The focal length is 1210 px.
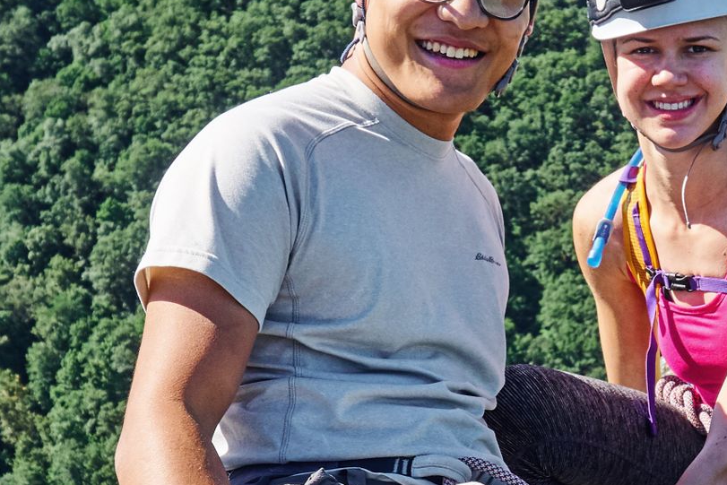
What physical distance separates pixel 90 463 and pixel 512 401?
3536 cm

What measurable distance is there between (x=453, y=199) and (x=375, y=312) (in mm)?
356

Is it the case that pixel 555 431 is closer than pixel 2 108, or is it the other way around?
pixel 555 431

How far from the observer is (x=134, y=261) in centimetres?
4210

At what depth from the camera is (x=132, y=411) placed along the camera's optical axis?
6.47ft

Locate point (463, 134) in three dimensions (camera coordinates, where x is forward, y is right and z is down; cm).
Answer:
(3747, 312, -339)

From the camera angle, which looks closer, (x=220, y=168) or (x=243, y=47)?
(x=220, y=168)

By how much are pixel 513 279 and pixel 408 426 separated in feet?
104

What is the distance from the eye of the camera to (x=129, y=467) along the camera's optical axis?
1945mm

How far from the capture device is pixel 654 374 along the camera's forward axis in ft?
10.3

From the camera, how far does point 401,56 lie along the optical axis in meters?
2.42

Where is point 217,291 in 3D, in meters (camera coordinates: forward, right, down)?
(2.01, -0.24, 0.08)

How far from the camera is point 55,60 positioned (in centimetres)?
5456

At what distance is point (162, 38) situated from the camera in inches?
1997

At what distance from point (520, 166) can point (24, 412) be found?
19.0 m

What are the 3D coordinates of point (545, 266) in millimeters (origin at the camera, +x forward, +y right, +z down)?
(31304, 4772, 633)

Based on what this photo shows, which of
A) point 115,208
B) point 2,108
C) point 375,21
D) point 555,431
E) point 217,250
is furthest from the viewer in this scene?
point 2,108

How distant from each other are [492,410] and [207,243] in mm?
1069

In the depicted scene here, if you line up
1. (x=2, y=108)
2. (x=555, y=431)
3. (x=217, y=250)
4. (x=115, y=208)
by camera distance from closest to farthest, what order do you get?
1. (x=217, y=250)
2. (x=555, y=431)
3. (x=115, y=208)
4. (x=2, y=108)

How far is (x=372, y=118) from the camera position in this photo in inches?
93.6

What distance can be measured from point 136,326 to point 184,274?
123 feet

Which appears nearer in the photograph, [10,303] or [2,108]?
[10,303]

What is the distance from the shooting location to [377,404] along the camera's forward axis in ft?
7.24
